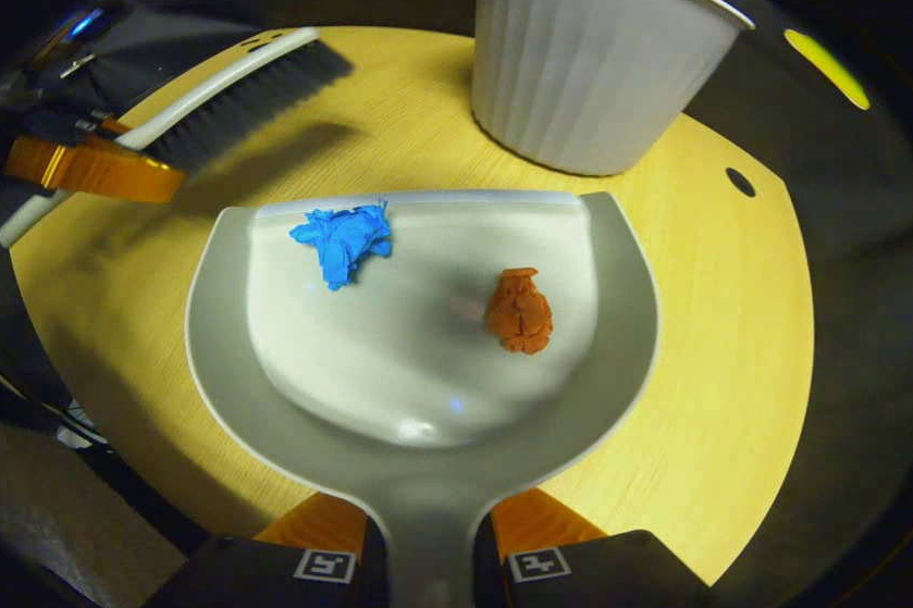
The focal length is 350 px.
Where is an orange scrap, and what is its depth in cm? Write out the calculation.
Position in the image: (518, 309)
Edge pixels: (488, 311), (550, 311)
Apparent size = 550 - 488 = 62 px
Real size: about 3.0 cm
Distance = focal length * real size / apparent size = 350 * 3.0 / 62 = 16.9 cm
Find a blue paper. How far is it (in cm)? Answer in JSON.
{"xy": [349, 233], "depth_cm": 16.7}
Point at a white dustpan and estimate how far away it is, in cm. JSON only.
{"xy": [364, 385], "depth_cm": 16.2}
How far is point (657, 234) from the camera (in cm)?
24.7
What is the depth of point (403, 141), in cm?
28.6
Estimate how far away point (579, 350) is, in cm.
15.8
